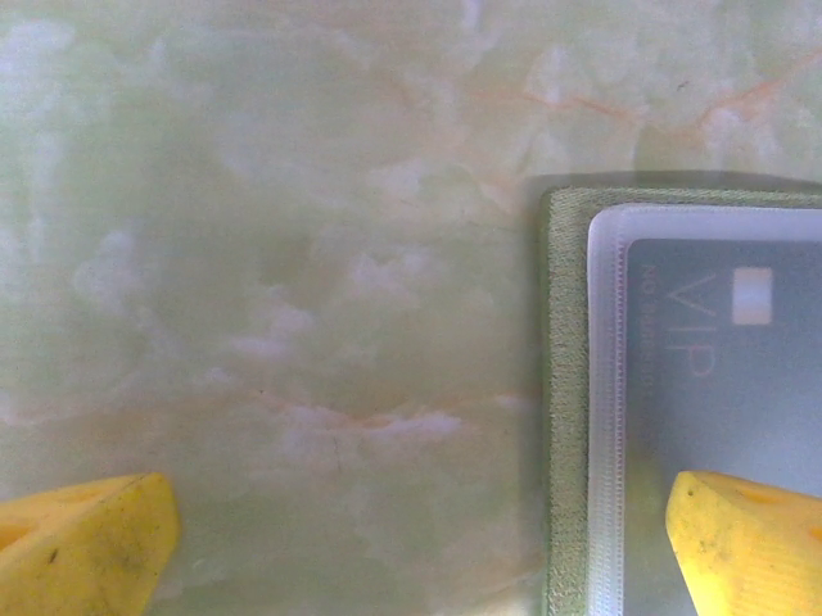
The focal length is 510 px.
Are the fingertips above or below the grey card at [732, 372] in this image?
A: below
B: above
A
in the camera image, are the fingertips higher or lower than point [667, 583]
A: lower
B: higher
B
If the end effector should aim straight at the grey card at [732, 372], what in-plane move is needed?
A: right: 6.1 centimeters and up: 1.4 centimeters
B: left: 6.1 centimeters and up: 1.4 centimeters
A
